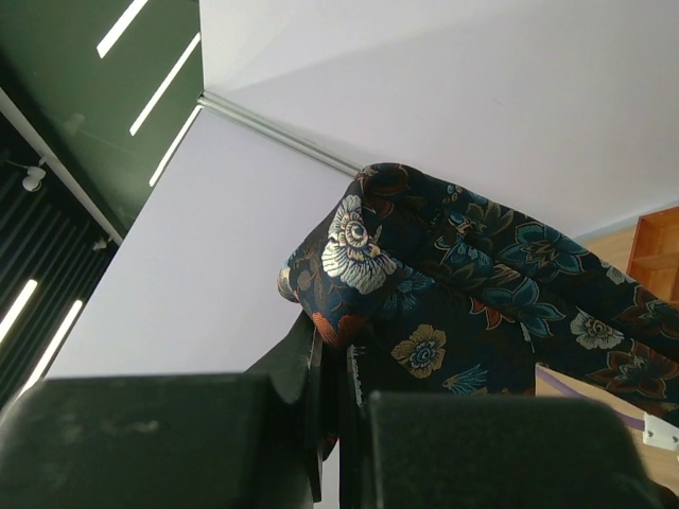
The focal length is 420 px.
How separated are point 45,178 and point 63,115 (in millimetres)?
325

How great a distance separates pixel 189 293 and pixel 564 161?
2.447 feet

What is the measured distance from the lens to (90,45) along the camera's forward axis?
1543 mm

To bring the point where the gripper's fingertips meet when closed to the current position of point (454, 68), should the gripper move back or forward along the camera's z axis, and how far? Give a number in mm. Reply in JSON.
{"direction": "forward", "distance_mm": 506}

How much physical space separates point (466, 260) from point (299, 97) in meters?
0.741

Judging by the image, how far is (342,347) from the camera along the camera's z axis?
0.331 feet

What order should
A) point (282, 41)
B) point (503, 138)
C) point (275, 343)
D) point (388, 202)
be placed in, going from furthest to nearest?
point (503, 138) → point (282, 41) → point (388, 202) → point (275, 343)

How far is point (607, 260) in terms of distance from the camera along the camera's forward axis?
832 mm

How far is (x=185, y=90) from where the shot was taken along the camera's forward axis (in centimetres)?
223.5

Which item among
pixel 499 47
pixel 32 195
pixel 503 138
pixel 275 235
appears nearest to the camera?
pixel 499 47

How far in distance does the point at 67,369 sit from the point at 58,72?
1249mm

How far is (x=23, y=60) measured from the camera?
4.417 feet

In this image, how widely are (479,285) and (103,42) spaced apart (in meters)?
1.916

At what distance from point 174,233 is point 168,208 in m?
0.054

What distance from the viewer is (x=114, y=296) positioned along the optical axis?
2.511ft

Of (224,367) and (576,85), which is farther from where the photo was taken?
(224,367)

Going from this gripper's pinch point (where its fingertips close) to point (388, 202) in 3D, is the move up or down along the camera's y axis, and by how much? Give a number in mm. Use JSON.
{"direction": "up", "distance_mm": 34}

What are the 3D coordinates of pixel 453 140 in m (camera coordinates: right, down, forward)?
(0.219, -0.221, 0.807)

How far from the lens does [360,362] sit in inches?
3.44

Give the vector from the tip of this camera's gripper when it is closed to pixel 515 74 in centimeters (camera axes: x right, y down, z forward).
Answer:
(26.8, -29.2, 48.0)

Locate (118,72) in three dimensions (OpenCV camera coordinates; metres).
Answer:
(-0.935, -0.762, 1.726)

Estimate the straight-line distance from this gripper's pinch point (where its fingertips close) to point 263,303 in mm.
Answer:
699

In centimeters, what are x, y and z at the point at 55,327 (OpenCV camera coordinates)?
(-157.1, 40.2, 226.3)

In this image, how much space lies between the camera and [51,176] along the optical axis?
1.769 metres

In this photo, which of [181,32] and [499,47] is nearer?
[499,47]

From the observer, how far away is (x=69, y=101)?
5.154 feet

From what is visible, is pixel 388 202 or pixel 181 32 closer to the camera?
pixel 388 202
